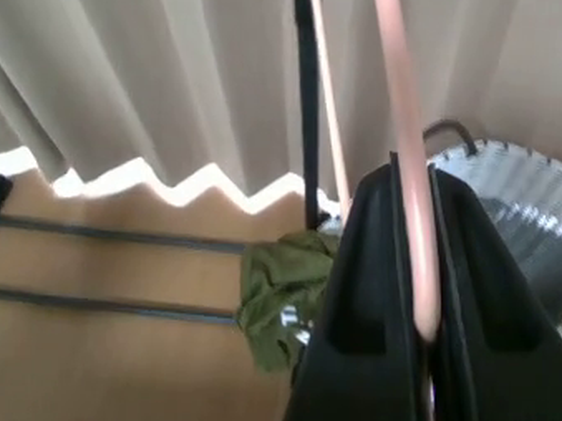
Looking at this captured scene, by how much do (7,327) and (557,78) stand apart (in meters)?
1.161

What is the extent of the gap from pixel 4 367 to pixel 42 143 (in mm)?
454

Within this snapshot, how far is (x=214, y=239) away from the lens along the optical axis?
4.132 ft

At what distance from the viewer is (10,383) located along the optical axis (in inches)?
44.74

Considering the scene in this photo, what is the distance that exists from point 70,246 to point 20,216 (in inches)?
5.70

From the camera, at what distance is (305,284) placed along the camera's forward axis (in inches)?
26.34

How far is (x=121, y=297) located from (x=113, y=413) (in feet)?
0.788

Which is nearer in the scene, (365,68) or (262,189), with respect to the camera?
(365,68)

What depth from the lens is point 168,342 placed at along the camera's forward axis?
3.749 feet

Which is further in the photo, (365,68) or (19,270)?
(19,270)

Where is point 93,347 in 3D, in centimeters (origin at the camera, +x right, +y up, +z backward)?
(-36.8, -27.6, -116.2)

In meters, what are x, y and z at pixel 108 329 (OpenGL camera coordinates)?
(-0.344, -0.243, -1.176)

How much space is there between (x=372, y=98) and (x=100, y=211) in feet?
2.320

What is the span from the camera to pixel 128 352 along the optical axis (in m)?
1.146

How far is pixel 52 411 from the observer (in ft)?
3.612

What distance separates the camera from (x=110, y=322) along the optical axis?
1.183 meters

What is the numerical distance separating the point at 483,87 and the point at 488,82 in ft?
0.046

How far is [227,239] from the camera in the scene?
125.7 cm

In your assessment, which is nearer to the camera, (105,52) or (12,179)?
(105,52)

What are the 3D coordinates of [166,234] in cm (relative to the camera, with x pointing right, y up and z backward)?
(-24.8, -5.5, -127.1)

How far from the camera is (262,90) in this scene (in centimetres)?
100.9
